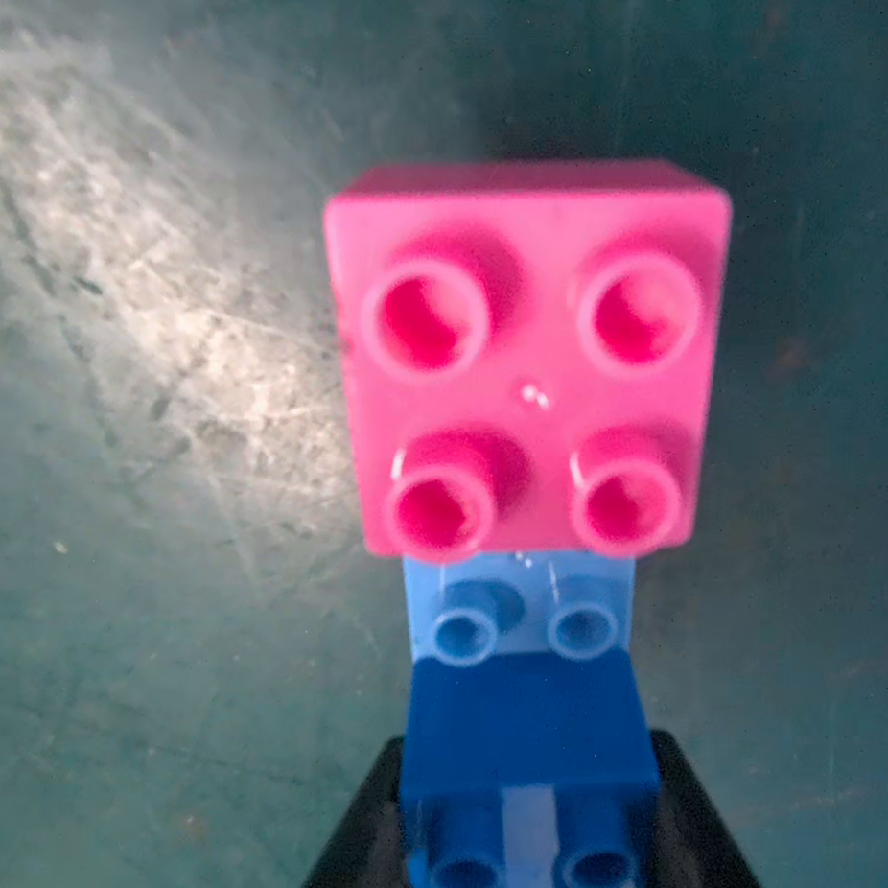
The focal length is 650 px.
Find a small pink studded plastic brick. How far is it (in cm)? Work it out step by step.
Position in the image: (525, 285)
Endpoints: (344, 366), (712, 356)
Size in pixels = √((712 − 344)² + (366 − 356)²) = 368 px
Real size ≈ 3.5 cm
Distance = focal length × real size / size in pixels = 650 × 3.5 / 368 = 6.2 cm
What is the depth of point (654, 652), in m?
0.122
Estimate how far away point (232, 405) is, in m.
0.097
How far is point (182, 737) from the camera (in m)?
0.124
